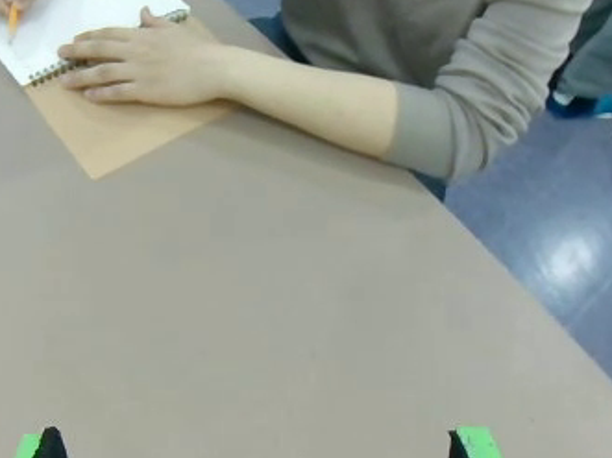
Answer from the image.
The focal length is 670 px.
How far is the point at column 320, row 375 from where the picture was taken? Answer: 21 in
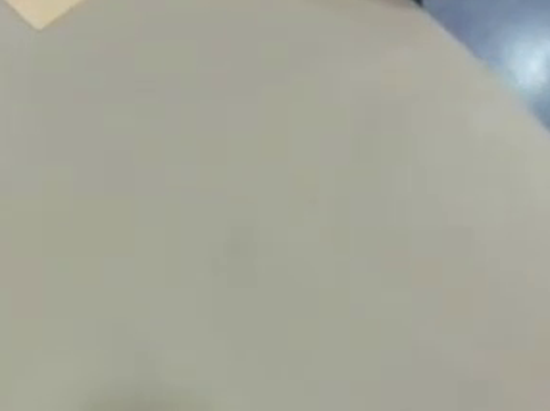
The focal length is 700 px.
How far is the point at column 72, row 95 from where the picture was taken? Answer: 20 in
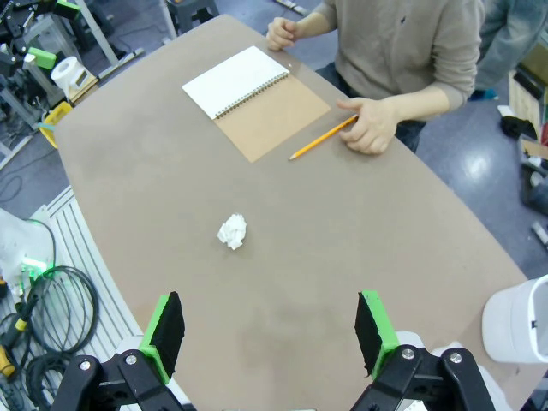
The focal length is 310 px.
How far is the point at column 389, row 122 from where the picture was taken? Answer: 21 in
